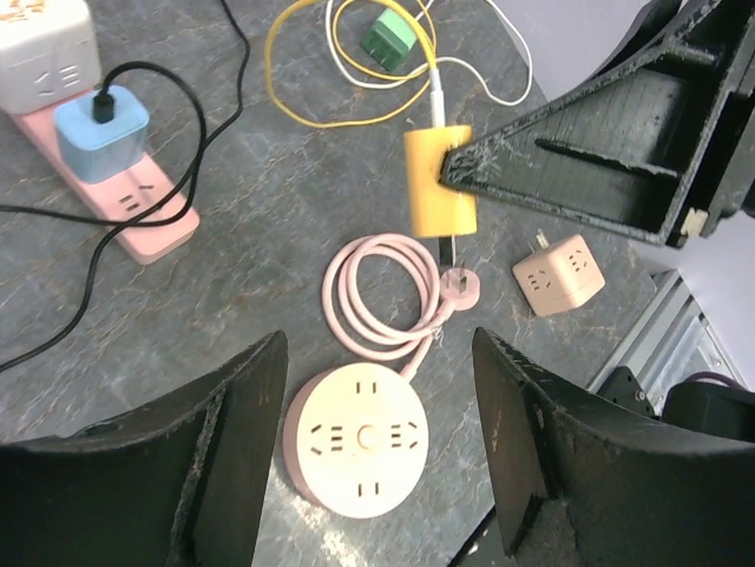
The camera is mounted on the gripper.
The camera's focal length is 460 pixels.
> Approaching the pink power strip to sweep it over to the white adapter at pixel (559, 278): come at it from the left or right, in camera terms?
left
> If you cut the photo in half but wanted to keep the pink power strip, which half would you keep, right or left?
left
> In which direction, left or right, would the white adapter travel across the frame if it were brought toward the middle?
left
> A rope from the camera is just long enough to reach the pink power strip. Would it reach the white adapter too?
no
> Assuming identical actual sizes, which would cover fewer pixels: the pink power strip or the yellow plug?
the pink power strip
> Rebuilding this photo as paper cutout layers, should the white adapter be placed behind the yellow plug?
yes
